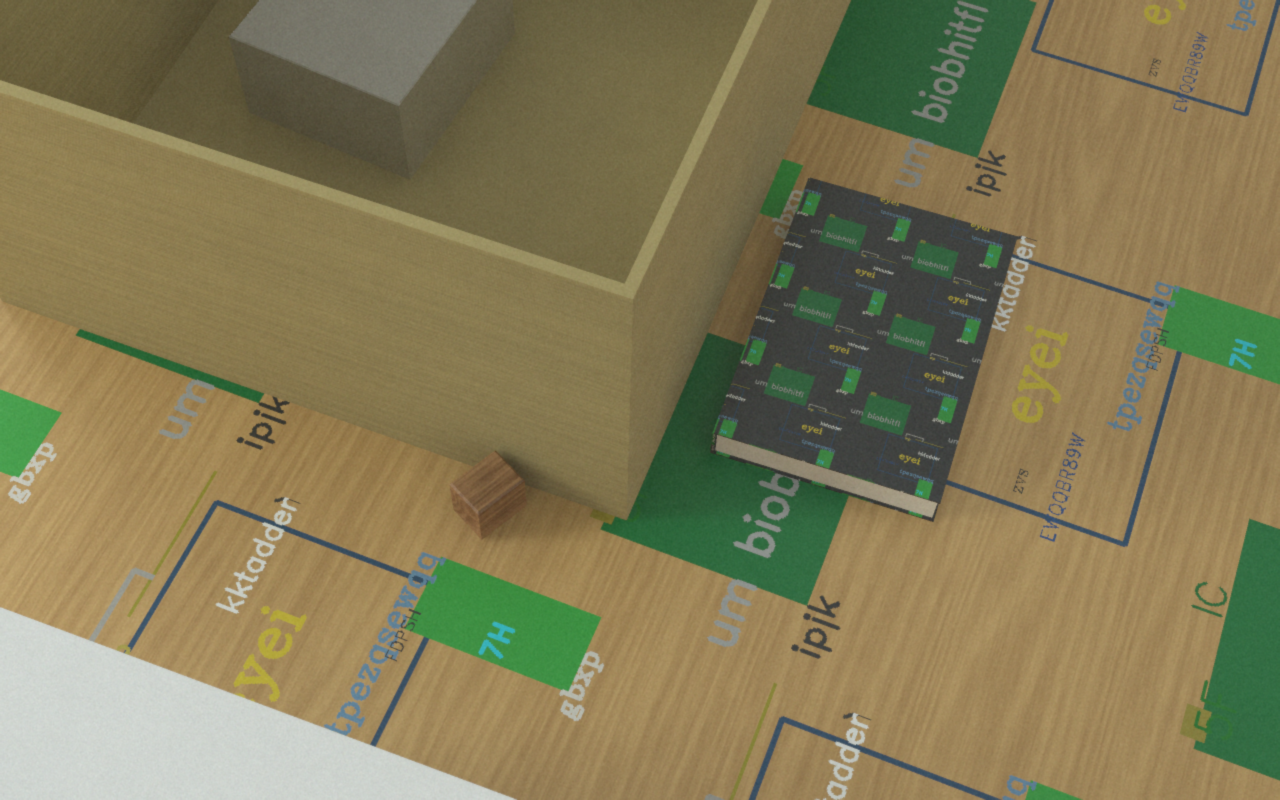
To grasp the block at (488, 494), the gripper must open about 3.9 cm.
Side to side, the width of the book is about 13.1 cm.
